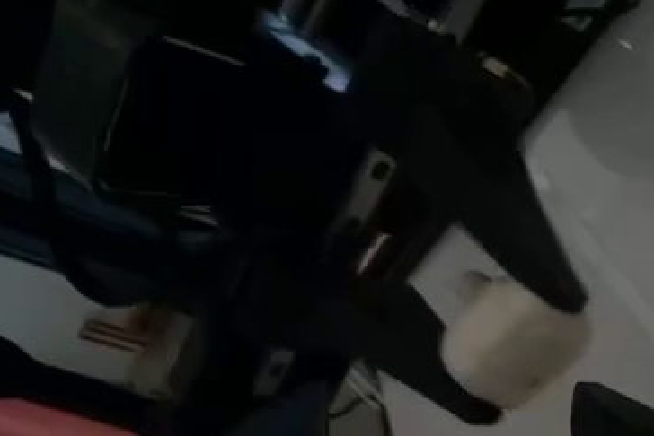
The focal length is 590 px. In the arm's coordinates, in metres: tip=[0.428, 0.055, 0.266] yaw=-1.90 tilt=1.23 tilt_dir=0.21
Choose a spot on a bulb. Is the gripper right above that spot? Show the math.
Bulb: at (518, 345)
Where the gripper would land: right of the picture
Gap right in the picture ≈ 0.003 m
Gap up in the picture ≈ 0.016 m
Picture right, in the arm's axes = (cos(yaw), sin(yaw)) = (cos(-1.90), sin(-1.90)) = (-0.323, -0.946)
Picture up, in the arm's axes = (-sin(yaw), cos(yaw)) = (0.946, -0.323)
Move = gap right × picture right + gap up × picture up = 0.003 × (-0.323, -0.946) + 0.016 × (0.946, -0.323) = (0.014, -0.008) m
Target = tip + move = (0.428, 0.055) + (0.014, -0.008) = (0.442, 0.047) m
Distance to move = √(0.014² + (-0.008)²) = 0.016 m
Lined up (within 0.02 m)? 0.016 < 0.02, so yes
